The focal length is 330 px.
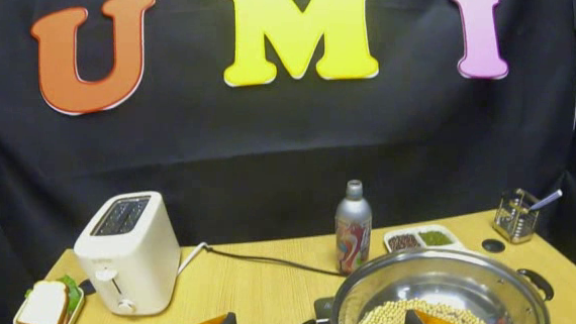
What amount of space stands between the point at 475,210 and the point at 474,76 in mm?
423

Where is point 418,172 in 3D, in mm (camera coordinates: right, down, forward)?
(318, 25, 743)

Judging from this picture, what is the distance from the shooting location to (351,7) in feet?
1.987

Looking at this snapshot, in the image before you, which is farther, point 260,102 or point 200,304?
point 260,102

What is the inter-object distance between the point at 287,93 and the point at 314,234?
1.204 feet

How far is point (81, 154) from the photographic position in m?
0.612

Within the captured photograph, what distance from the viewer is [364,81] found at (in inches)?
25.87

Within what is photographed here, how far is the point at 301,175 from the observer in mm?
698

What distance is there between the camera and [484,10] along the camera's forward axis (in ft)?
2.002

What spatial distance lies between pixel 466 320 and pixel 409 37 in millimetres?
637

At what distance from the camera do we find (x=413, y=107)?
0.690 m

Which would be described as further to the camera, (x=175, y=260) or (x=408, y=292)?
(x=175, y=260)

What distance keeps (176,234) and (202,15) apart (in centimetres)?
53.5

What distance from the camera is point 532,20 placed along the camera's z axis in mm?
598

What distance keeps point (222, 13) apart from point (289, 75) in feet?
0.663

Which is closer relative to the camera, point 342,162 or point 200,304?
point 200,304

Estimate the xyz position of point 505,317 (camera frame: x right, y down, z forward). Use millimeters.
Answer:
(259, 212, 282)

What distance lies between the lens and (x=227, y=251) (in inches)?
25.03

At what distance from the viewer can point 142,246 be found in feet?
1.431

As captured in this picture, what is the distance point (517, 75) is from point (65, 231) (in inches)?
48.41

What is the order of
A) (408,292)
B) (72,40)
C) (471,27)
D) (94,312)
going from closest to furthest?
(408,292) < (94,312) < (72,40) < (471,27)

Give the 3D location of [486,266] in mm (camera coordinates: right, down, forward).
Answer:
(252, 151, 336)

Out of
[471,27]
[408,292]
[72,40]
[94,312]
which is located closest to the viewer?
[408,292]
